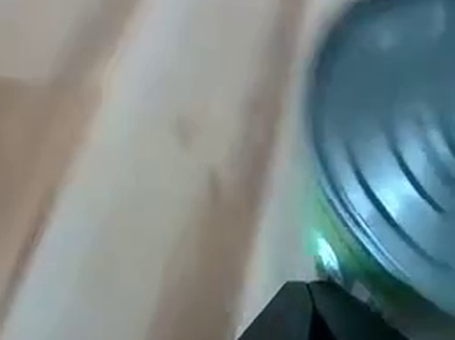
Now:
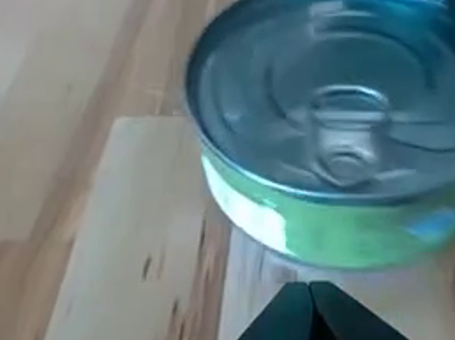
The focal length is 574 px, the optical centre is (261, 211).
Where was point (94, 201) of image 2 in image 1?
[127, 52]
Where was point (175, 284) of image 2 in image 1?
[215, 150]
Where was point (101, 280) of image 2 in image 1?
[131, 136]
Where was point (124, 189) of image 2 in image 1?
[163, 44]
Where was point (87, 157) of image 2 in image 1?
[122, 5]
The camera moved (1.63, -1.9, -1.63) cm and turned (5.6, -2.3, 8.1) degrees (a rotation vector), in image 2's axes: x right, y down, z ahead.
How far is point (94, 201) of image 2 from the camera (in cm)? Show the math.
In image 1: (127, 52)
Lens distortion: small
Corrected for the turn = (127, 52) rotated by (-5.6, 2.3, -8.1) degrees = (137, 130)
Disparity in y = 130 - 201 = -71 px
Pixels from centre = 130 - 211 = -81 px
Depth = (focal length × move down - pixels from centre × move ahead) / disparity = (574 × (-1.9) - (-81) × (-1.63)) / (-71) = (-1090.6 - 132.03) / (-71) = -1222.63 / (-71) = 17.2 cm
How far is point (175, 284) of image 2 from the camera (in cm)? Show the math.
In image 1: (215, 150)
Lens distortion: small
Corrected for the turn = (215, 150) rotated by (-5.6, 2.3, -8.1) degrees = (234, 212)
Disparity in y = 212 - 284 = -72 px
Pixels from centre = 212 - 211 = 1 px
Depth = (focal length × move down - pixels from centre × move ahead) / disparity = (574 × (-1.9) - 1 × (-1.63)) / (-72) = (-1090.6 - (-1.63)) / (-72) = -1088.97 / (-72) = 15.1 cm
